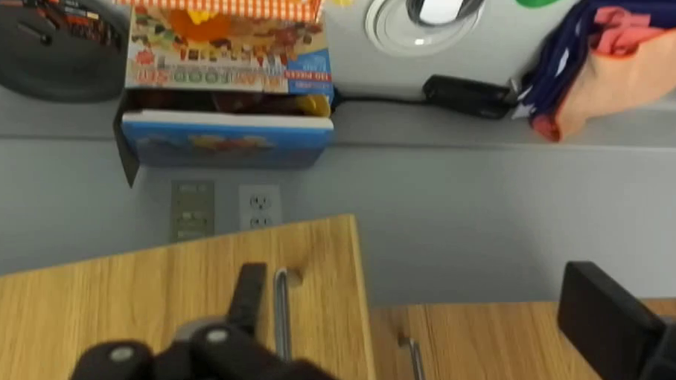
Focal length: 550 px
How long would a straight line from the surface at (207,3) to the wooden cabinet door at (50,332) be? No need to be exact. About 46cm
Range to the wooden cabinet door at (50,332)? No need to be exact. About 33cm
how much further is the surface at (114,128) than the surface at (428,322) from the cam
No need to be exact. About 24cm
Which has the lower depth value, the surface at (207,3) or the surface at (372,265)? The surface at (207,3)
